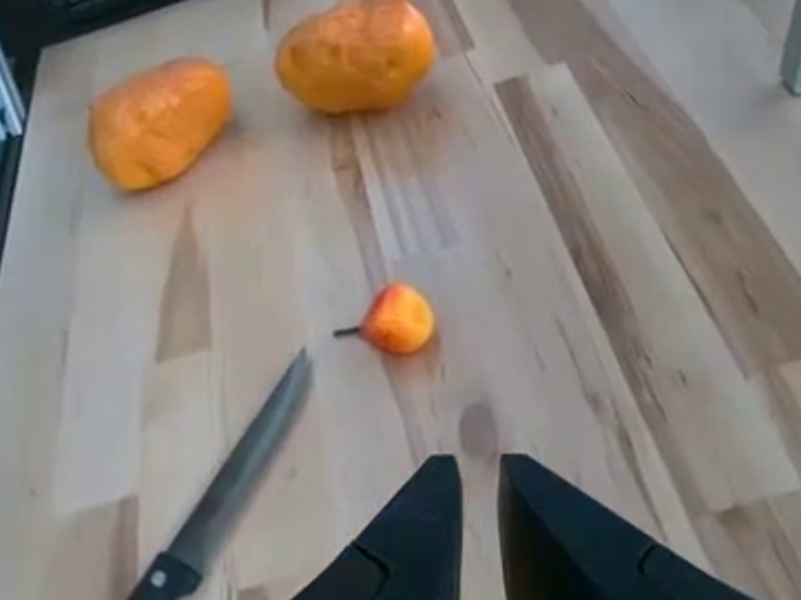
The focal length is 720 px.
Panning which way, left or right, would bring the fruit near <162, 114> through the centre of the view before it exits?
Answer:
Left.
Moving sideways at a steady speed, the fruit near <162, 114> would exit the picture quickest by heading which way, left or right?
Answer:
Left.
